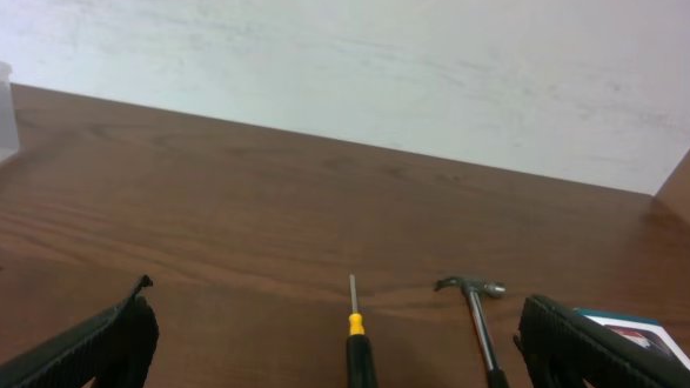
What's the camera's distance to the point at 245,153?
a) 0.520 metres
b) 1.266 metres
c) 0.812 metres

a) 0.520 metres

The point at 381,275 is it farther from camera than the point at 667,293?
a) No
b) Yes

a) No

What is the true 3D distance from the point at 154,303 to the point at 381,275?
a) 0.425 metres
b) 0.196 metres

b) 0.196 metres

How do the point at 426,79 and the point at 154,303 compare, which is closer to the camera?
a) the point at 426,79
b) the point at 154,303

b) the point at 154,303

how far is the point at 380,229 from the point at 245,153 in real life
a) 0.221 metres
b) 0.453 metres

a) 0.221 metres

